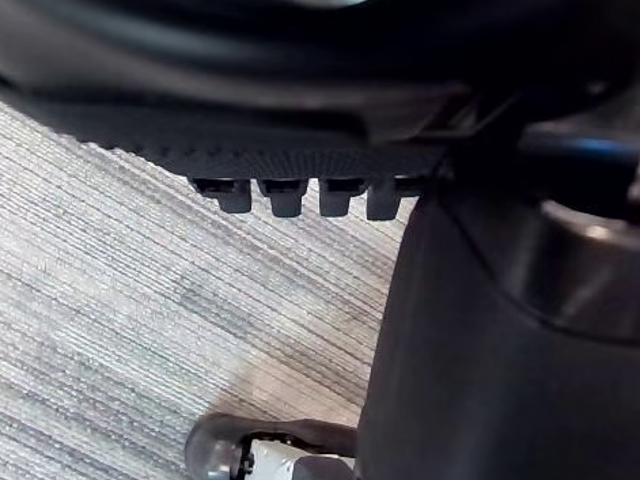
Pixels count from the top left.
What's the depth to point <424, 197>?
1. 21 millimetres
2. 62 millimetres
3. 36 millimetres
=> 2
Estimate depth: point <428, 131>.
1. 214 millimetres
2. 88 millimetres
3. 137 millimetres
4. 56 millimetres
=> 4
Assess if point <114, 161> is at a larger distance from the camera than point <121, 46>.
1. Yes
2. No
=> 1
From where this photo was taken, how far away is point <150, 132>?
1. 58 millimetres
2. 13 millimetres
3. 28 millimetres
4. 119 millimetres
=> 1
